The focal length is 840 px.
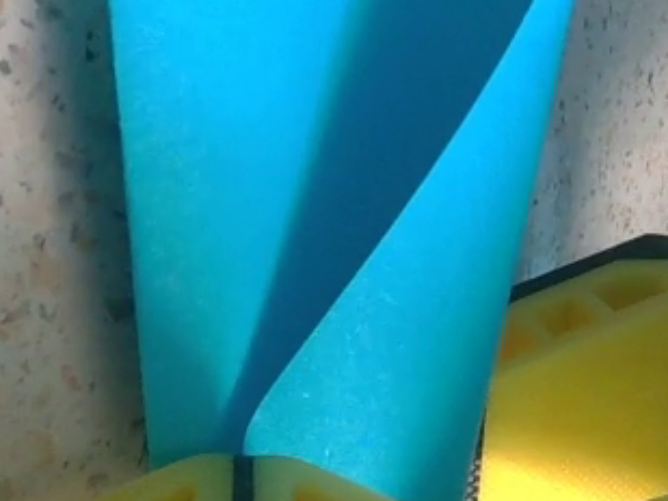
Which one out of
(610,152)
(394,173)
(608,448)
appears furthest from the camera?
(610,152)

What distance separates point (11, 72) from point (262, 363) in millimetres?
42

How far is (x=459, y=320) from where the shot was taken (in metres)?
0.109

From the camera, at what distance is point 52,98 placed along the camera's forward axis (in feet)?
0.248

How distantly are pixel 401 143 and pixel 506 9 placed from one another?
20mm

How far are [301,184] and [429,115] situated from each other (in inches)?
0.68

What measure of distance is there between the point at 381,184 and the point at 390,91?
0.011m

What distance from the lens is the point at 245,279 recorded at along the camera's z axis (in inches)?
3.59

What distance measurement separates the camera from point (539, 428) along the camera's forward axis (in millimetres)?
141

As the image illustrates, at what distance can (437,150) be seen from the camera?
3.85 inches

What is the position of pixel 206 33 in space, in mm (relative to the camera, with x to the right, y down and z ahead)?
(-12, -21, 80)

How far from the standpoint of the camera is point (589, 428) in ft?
0.469

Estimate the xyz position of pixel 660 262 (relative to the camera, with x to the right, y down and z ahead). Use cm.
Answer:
(5.6, 0.2, 15.3)

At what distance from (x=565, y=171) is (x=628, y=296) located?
0.153 feet

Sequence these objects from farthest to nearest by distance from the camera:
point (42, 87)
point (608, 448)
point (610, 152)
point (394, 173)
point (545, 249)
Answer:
point (610, 152) → point (545, 249) → point (608, 448) → point (394, 173) → point (42, 87)

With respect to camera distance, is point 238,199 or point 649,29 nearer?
point 238,199

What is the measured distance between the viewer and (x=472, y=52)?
9.9 cm

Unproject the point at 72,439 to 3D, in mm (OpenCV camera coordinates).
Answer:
(-28, 20, 88)

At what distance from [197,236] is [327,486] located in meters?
0.028

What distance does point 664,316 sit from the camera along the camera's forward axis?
0.459ft

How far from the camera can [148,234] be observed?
0.082m

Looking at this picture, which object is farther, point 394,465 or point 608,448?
point 608,448

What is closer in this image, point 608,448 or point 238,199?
point 238,199
